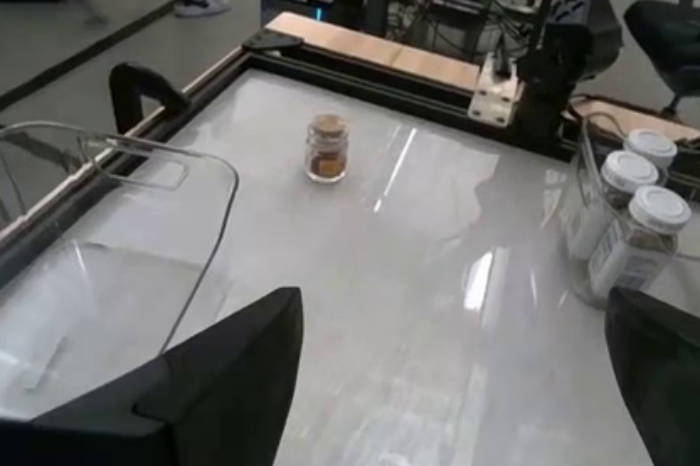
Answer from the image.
Question: Not the length, the width: how wide is the white lid near (x=660, y=209)? (in centimetres) Answer in a sentence.
Answer: In reality, the white lid near (x=660, y=209) is 4.3 centimetres wide.

Question: Give your best guess for how wide the spice jar near (x=327, y=133) is. (in centimetres) Answer in a sentence.
Answer: To grasp the spice jar near (x=327, y=133), the gripper must open about 4.1 centimetres.

Question: Is it the white-lidded jar near (x=630, y=172) or the spice jar near (x=327, y=133) that's farther from the camera? Answer in a sentence.
Answer: Of the two, the white-lidded jar near (x=630, y=172) and the spice jar near (x=327, y=133), the farther is the spice jar.

